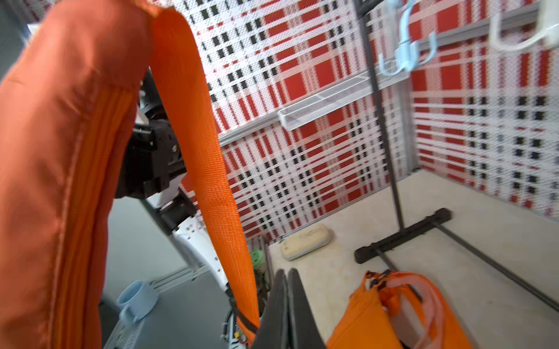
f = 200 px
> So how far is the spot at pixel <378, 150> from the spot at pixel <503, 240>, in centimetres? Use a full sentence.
The spot at pixel <378, 150> and the spot at pixel <503, 240> sit about 45.5cm from each other.
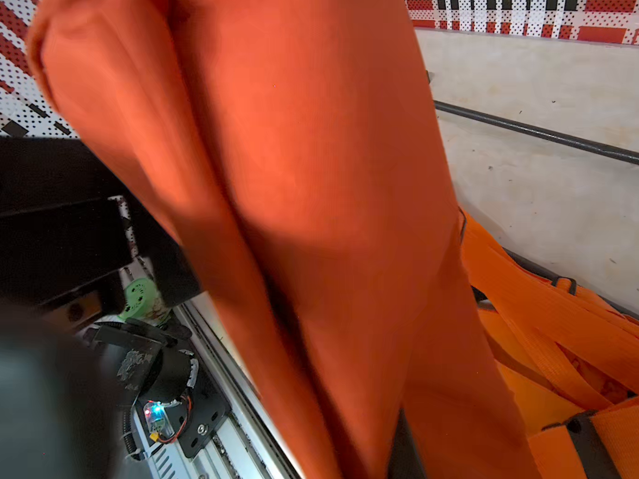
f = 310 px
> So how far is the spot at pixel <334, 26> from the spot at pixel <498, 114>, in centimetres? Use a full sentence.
The spot at pixel <334, 26> and the spot at pixel <498, 114> sit about 51.4cm from each other.
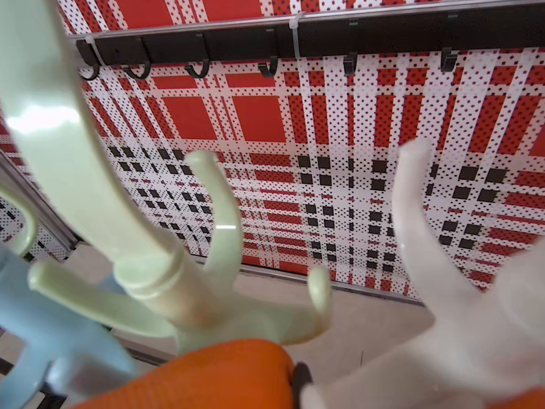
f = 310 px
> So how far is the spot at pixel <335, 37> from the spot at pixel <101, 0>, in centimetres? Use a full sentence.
The spot at pixel <335, 37> and the spot at pixel <101, 0> sit about 29.0cm from each other.
